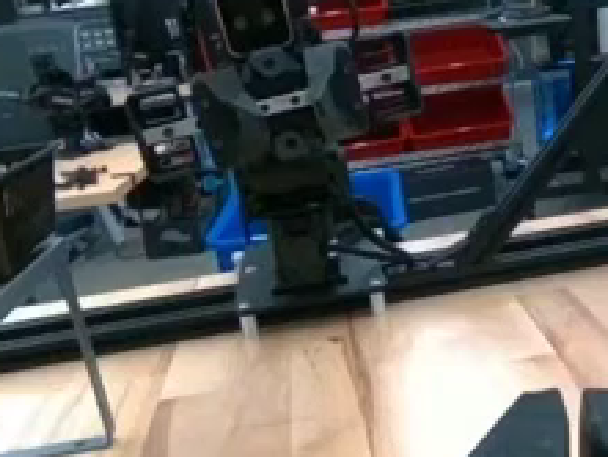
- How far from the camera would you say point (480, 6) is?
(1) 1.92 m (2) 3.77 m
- 2
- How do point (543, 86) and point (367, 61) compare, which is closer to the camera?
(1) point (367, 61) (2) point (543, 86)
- 1
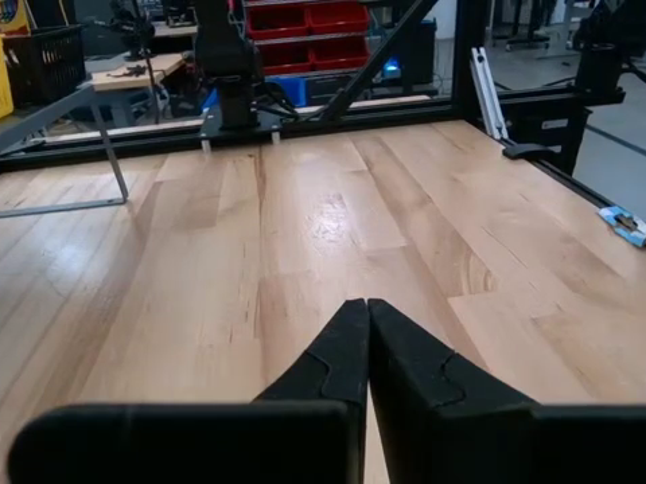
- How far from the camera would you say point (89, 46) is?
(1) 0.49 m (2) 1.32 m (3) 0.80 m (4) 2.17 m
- 4
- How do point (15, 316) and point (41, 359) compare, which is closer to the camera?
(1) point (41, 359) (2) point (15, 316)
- 1
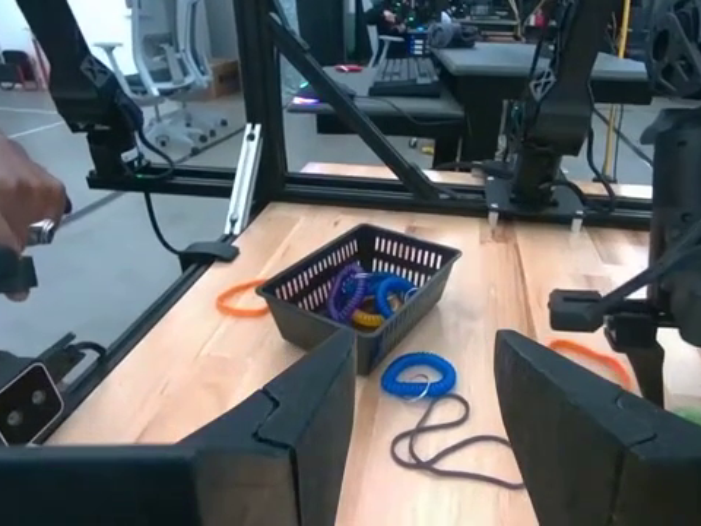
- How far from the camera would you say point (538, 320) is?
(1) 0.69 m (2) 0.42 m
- 2
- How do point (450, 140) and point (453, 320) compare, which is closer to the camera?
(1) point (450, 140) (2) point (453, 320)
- 2
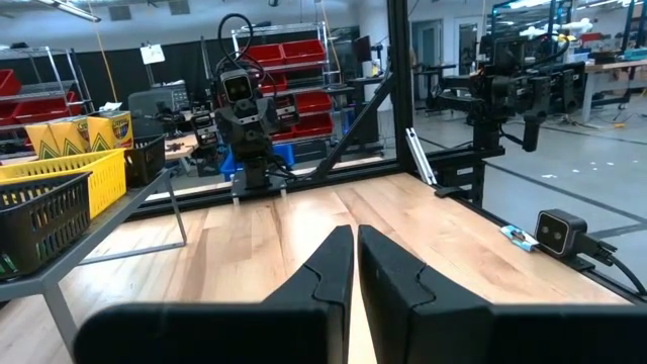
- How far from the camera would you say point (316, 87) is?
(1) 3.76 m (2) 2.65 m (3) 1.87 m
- 1
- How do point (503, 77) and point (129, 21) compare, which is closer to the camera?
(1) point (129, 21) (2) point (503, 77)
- 2
